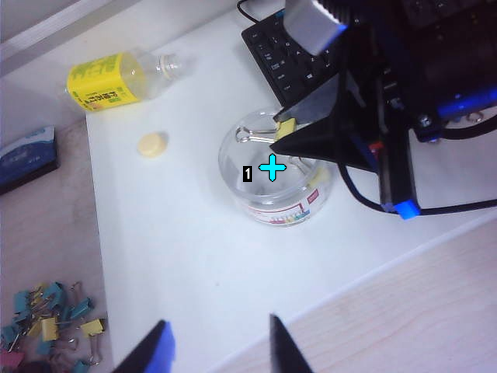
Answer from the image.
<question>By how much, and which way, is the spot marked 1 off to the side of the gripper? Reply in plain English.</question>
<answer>From here, 2.6 centimetres to the right.</answer>
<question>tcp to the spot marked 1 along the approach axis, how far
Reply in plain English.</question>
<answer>Close to 28.8 centimetres.</answer>
